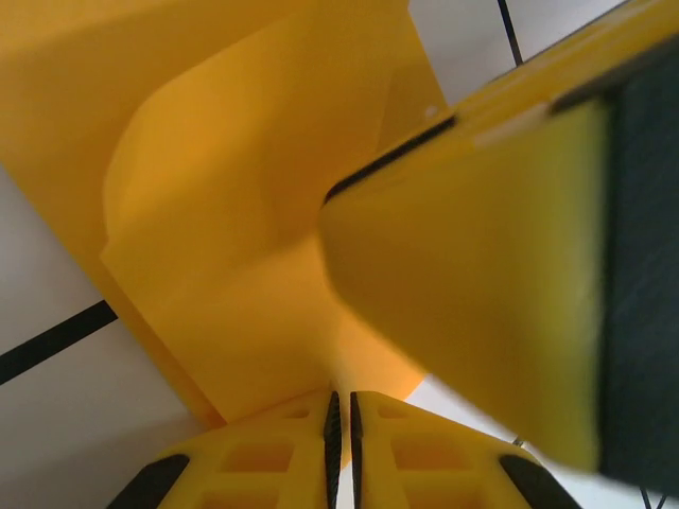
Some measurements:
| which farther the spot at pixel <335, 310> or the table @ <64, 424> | the spot at pixel <335, 310> |
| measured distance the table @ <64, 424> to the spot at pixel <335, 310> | 5.5cm |
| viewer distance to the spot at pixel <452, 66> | 11.3cm |
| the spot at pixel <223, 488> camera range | 5.7cm |
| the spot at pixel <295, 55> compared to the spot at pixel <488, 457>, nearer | the spot at pixel <488, 457> |
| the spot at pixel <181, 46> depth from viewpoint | 7.5cm |
